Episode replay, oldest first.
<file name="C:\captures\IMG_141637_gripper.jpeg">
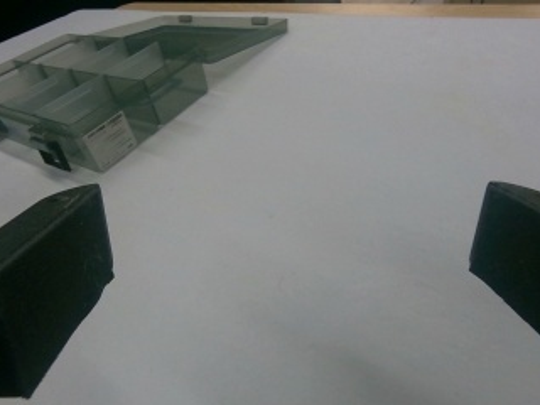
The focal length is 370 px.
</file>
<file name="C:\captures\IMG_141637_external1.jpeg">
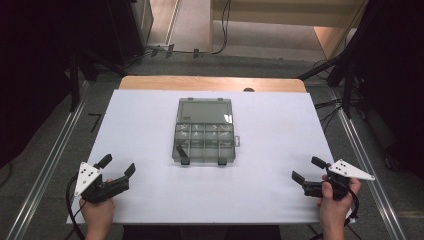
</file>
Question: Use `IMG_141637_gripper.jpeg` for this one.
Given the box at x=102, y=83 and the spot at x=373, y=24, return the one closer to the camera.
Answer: box at x=102, y=83

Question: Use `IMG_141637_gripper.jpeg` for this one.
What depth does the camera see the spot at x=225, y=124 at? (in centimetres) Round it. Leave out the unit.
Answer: 28

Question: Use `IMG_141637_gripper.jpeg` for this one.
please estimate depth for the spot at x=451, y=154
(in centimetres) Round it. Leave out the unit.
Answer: 22

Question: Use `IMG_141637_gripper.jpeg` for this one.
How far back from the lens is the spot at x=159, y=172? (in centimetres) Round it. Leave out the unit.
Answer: 25

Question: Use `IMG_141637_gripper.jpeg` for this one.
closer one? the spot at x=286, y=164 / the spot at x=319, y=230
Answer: spot at x=319, y=230

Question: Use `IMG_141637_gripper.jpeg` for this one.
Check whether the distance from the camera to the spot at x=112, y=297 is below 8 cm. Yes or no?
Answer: no

